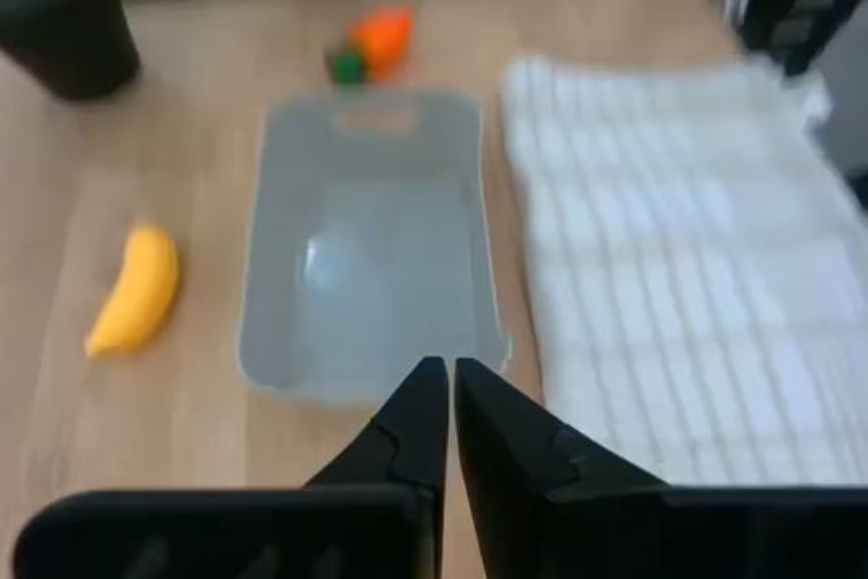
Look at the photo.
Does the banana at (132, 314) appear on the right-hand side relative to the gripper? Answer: No.
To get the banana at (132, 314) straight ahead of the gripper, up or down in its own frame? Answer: Go down.
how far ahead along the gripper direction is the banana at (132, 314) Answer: Estimated 20.7 centimeters.
